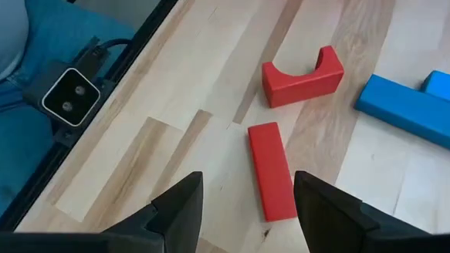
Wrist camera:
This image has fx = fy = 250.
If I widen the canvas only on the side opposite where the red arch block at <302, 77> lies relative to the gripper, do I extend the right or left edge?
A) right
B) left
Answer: B
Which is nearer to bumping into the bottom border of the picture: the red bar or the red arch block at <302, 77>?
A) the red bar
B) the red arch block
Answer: A
